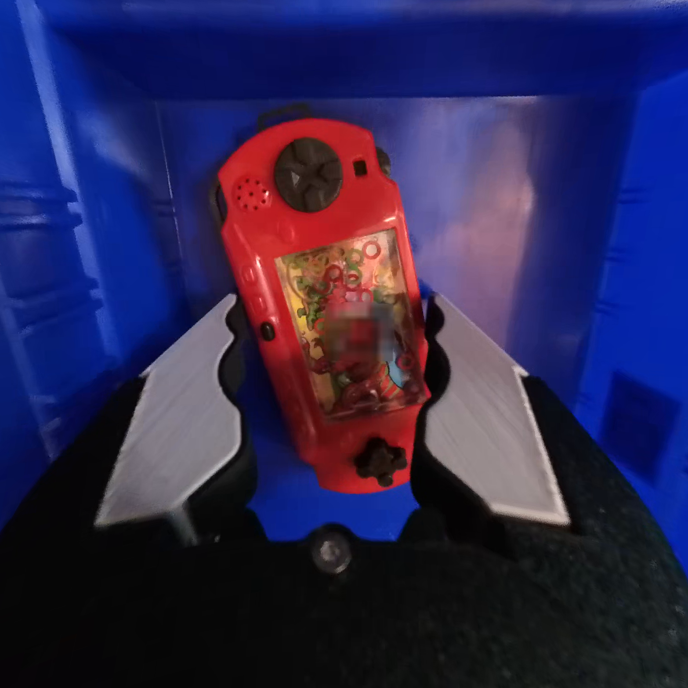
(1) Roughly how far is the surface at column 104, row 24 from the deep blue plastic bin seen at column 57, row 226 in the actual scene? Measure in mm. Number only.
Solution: 48
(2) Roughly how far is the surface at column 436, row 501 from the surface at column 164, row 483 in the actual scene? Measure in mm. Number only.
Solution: 53
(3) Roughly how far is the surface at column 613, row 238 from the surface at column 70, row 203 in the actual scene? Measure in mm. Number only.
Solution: 196
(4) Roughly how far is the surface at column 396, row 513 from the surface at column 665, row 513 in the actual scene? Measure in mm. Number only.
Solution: 115
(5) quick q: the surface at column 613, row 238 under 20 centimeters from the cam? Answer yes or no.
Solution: Yes
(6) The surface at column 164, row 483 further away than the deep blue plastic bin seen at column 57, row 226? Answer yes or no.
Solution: No
